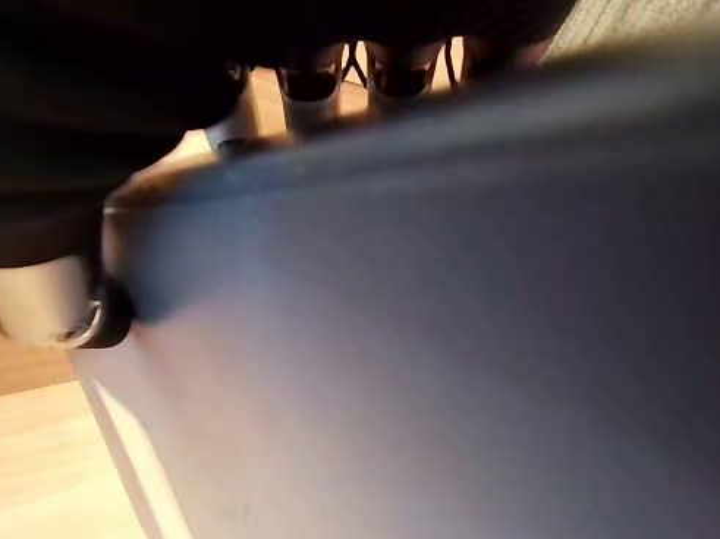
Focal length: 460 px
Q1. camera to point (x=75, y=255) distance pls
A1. 6.7 centimeters

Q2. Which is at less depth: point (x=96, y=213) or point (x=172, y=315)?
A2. point (x=96, y=213)

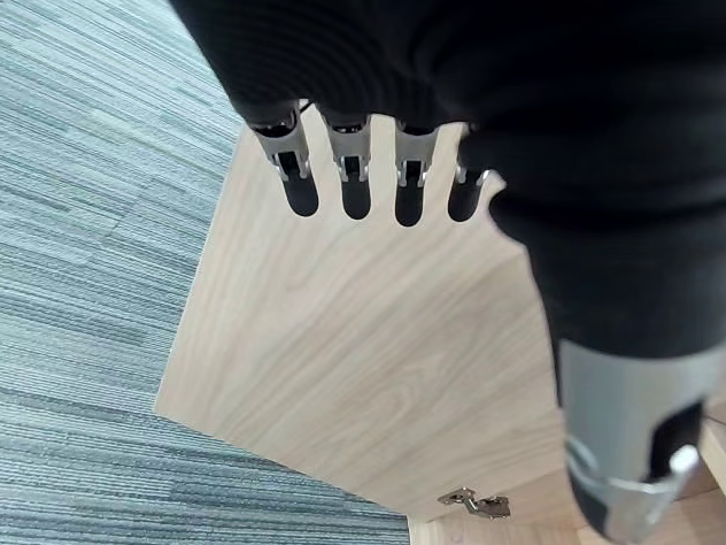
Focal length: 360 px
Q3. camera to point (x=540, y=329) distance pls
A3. 25.2 centimeters

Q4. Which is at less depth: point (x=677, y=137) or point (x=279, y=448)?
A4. point (x=677, y=137)

